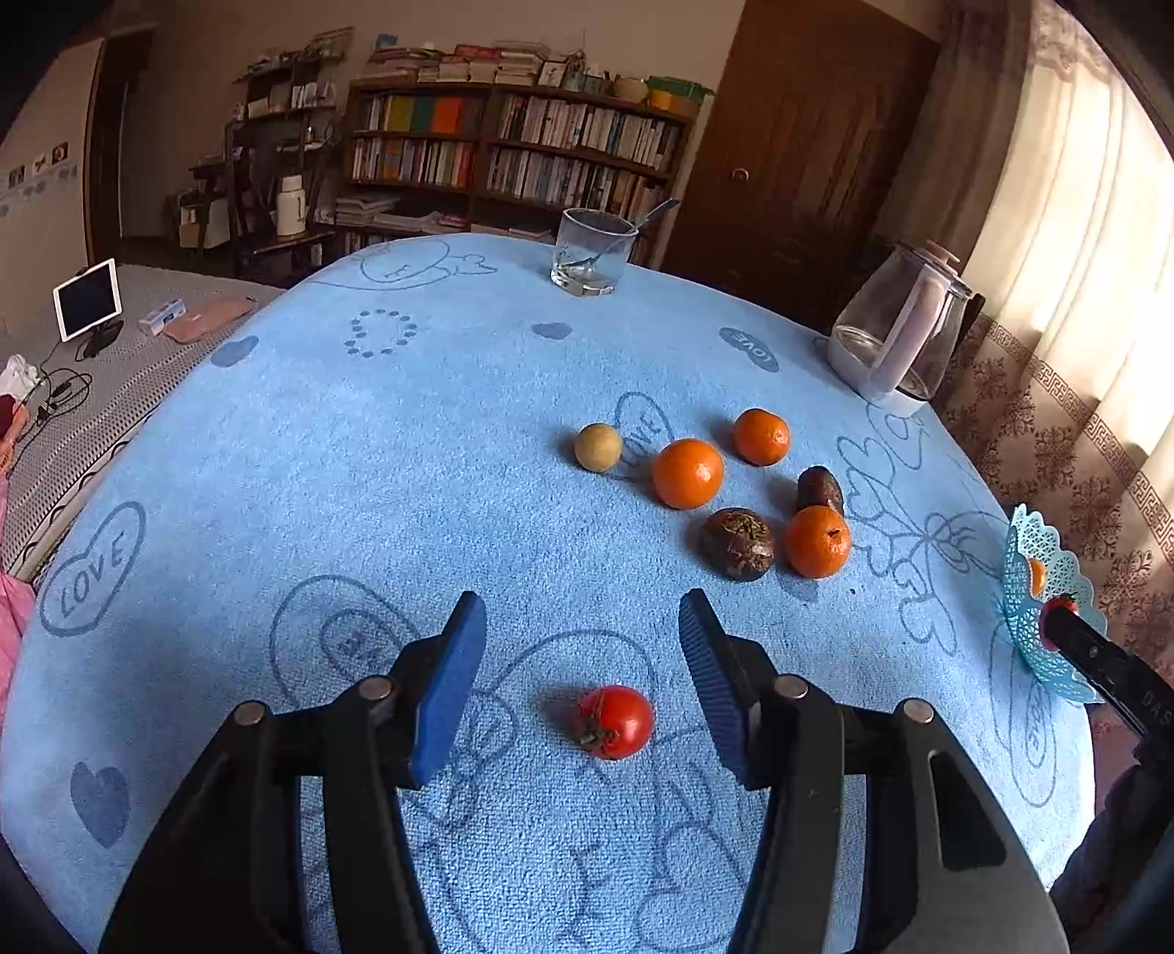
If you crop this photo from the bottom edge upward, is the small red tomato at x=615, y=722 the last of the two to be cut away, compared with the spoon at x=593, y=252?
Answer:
no
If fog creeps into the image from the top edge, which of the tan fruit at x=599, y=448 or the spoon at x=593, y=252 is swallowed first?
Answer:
the spoon
